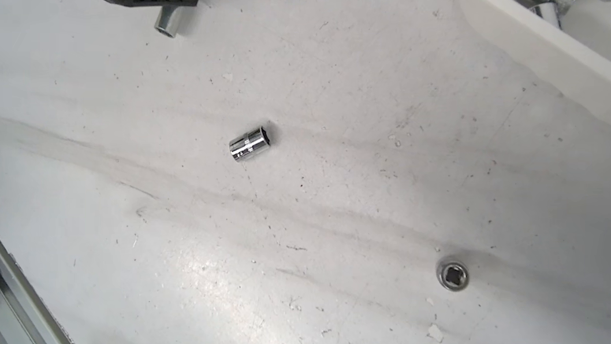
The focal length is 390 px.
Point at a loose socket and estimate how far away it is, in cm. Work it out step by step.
Position in the image: (252, 141)
Edges: (230, 154), (268, 134)
Size in the image = sqrt((268 - 230)^2 + (154 - 134)^2) = 43 px
Real size ≈ 3.1 cm
Distance = focal length * real size / size in the image = 390 * 3.1 / 43 = 28.1 cm
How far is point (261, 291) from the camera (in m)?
0.254
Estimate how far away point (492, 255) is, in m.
0.213
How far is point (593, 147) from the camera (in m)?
0.204
